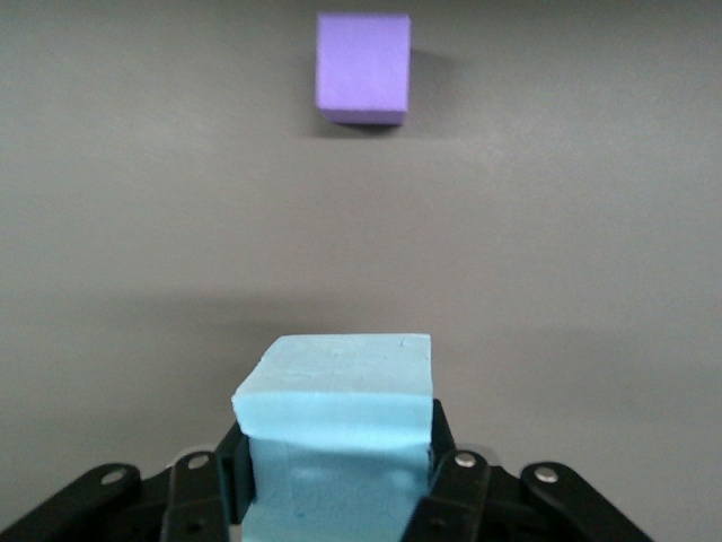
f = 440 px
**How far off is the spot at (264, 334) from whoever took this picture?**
390 millimeters

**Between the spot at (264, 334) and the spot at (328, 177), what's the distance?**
149 millimeters

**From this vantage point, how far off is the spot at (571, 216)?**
361 millimeters

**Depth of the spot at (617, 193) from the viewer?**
356 millimeters

